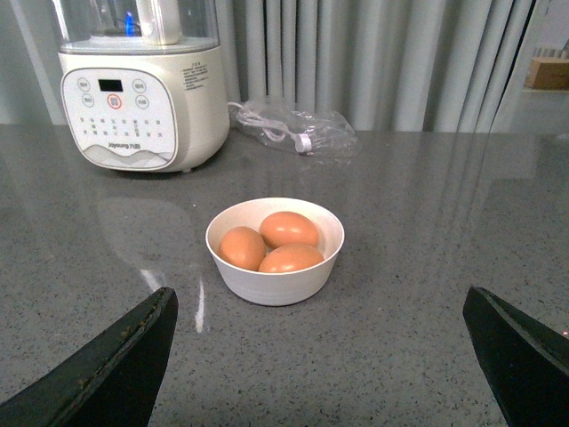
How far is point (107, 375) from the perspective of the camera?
0.07m

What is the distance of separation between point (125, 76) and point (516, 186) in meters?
0.54

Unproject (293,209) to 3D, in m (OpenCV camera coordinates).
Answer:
(0.008, -0.008, 0.355)

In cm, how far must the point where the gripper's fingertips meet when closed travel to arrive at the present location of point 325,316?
19.7

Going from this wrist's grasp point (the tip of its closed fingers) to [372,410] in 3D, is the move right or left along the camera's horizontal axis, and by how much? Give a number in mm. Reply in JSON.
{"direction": "right", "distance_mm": 47}

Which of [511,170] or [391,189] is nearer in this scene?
[391,189]

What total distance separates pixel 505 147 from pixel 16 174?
81.9 cm

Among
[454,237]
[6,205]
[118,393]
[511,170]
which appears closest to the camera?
[118,393]

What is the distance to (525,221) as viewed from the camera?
0.41 metres

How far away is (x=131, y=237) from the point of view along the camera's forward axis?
38.6cm

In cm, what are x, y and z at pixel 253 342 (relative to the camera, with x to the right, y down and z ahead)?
(-2.4, 9.3, 26.4)

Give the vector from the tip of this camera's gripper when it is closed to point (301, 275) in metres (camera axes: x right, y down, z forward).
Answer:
(0.005, 0.021, 0.168)

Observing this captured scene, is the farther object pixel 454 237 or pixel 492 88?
pixel 492 88

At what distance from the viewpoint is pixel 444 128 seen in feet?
2.38

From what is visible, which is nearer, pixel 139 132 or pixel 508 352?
pixel 508 352

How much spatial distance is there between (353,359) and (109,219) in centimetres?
32.4

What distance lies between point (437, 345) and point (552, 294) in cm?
13.3

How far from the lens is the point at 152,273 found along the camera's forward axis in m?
0.33

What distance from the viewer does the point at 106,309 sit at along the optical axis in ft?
0.96

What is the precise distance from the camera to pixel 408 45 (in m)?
0.65

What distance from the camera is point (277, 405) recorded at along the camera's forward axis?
0.730ft

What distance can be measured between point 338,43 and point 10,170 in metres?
0.59

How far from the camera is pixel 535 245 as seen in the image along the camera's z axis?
0.37 m

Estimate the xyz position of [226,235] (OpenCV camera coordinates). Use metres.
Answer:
(-0.054, 0.016, 0.321)

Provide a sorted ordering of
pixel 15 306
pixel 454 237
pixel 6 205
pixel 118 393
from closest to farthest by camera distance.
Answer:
1. pixel 118 393
2. pixel 15 306
3. pixel 454 237
4. pixel 6 205

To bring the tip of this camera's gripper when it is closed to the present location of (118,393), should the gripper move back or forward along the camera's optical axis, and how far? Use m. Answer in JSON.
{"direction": "back", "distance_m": 0.028}

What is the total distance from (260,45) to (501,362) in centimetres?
67.2
